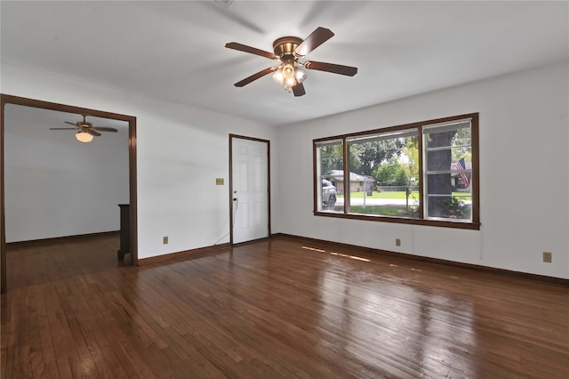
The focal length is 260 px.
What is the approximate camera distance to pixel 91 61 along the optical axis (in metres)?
2.96

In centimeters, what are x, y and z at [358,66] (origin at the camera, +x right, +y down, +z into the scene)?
(89, -148, 311)

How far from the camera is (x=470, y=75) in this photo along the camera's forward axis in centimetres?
338

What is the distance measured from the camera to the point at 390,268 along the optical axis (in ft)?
12.5

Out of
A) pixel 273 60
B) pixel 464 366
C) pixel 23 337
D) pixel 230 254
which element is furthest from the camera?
pixel 230 254

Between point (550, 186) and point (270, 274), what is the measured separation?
3.69 meters

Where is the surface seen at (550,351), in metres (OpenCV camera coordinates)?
(1.92, 1.17, 1.86)

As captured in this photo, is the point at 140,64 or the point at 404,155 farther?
the point at 404,155

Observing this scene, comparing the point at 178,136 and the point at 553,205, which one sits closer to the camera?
the point at 553,205

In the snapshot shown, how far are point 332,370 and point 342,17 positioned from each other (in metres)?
2.70

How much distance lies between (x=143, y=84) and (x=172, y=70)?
2.44 ft

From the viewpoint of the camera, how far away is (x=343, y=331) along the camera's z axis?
2.14 m

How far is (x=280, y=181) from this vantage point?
6344 millimetres

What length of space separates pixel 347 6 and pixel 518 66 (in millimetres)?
2604

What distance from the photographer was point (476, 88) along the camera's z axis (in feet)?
12.0

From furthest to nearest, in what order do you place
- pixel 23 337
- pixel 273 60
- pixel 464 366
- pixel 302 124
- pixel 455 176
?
pixel 302 124 → pixel 455 176 → pixel 273 60 → pixel 23 337 → pixel 464 366

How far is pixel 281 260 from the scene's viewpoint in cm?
428

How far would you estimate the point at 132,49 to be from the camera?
269cm

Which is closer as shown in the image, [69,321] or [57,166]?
[69,321]

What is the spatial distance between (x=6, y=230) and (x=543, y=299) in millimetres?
8971

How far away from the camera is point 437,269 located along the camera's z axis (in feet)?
12.3

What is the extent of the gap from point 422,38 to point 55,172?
25.0ft

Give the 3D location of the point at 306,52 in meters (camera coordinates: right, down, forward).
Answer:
(0.19, -1.20, 2.27)
